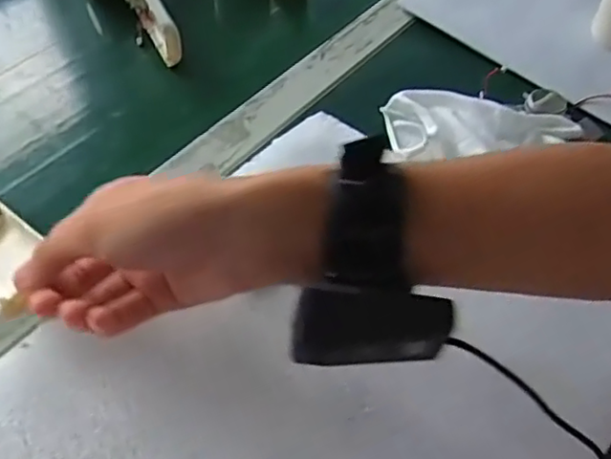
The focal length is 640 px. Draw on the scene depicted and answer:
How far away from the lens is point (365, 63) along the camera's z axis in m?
0.56

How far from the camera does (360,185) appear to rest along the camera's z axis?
0.923ft

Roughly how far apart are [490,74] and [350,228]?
1.050 feet

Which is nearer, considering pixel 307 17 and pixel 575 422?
pixel 575 422

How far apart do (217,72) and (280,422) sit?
31.6 cm

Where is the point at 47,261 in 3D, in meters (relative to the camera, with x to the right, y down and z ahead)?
(-0.123, 0.015, 0.318)

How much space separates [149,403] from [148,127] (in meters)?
0.25

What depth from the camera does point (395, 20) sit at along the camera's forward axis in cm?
58.6

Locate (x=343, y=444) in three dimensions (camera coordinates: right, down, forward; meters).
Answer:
(0.019, 0.106, 0.323)

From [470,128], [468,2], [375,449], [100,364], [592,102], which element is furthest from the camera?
[468,2]

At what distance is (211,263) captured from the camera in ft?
1.00

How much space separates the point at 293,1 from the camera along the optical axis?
63.9cm

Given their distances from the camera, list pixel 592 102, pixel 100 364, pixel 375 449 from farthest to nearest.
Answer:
pixel 592 102 → pixel 100 364 → pixel 375 449

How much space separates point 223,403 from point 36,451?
0.09 metres

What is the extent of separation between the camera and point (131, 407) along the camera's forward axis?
34.0 cm

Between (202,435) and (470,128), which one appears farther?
(470,128)

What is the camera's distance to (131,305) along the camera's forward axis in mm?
325

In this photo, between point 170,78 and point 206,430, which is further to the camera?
point 170,78

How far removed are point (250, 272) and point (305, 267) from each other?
2.7cm

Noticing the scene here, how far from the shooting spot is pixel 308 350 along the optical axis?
276mm

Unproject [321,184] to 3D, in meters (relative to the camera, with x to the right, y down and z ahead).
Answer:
(0.007, -0.020, 0.283)

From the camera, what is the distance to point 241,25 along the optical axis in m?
0.66

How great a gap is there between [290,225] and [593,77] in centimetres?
39.7
